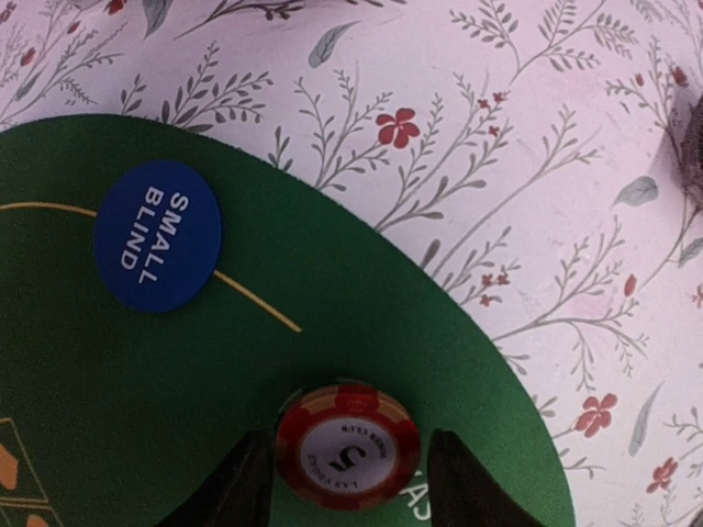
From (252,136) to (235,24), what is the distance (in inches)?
1.88

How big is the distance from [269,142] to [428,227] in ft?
0.184

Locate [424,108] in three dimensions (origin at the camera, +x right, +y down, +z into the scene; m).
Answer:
(0.024, -0.048, 0.112)

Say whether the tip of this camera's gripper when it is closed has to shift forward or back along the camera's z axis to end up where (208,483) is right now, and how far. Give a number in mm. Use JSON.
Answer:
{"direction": "back", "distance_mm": 29}

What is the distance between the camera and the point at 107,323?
109 mm

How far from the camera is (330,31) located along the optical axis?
0.373 ft

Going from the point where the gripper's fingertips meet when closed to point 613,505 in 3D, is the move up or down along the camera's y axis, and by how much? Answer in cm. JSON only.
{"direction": "down", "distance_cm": 5.1}

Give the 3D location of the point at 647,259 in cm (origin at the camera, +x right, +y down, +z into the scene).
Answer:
(11.1, 0.0, 10.9)

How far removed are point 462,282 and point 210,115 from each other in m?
0.098

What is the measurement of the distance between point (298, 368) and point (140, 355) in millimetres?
54

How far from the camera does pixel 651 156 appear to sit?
110 millimetres

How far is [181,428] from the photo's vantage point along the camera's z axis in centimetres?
10.7

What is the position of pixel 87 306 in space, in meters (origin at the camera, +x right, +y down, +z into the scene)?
(-0.092, 0.017, 0.109)

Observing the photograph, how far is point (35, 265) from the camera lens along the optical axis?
110 millimetres

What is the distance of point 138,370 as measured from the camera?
0.355ft

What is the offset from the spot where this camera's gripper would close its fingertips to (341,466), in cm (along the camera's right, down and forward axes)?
(-0.2, 0.5, -0.2)

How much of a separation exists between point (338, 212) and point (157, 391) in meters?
0.083

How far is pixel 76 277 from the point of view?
0.360ft

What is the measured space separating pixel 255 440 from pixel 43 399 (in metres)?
0.102

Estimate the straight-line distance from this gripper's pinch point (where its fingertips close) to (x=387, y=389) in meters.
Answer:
0.021

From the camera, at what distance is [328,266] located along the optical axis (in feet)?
0.355

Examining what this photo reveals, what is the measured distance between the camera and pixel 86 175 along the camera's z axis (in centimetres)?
11.1
